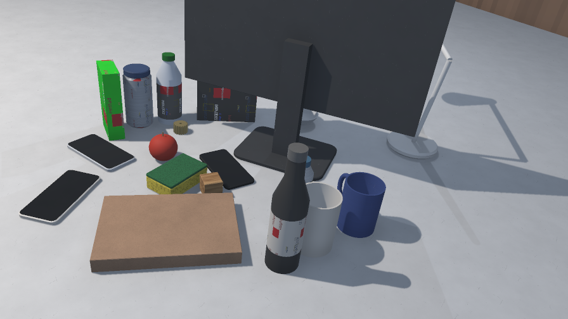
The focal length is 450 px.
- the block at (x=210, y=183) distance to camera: 90.1 centimeters.
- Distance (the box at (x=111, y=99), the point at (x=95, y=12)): 109.2 centimeters.
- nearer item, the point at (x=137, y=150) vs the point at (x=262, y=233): The point at (x=262, y=233).
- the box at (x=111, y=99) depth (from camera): 101.2 centimeters.
